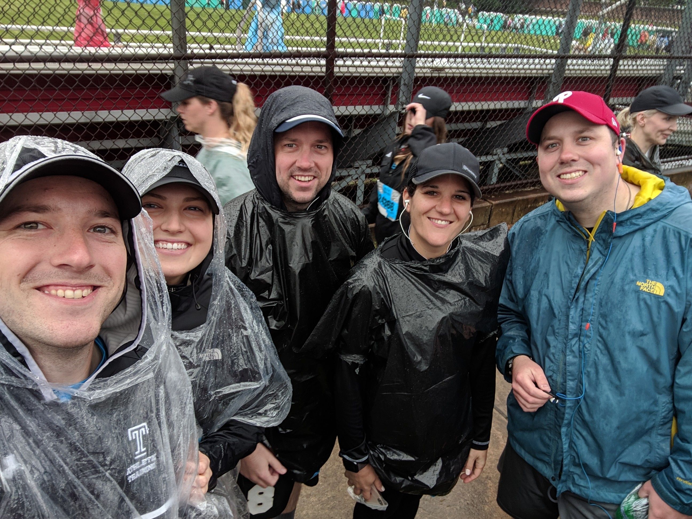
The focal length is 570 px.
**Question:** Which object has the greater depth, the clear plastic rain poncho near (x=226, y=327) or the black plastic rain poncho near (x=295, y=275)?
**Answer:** black plastic rain poncho

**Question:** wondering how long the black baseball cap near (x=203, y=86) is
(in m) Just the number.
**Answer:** 0.26

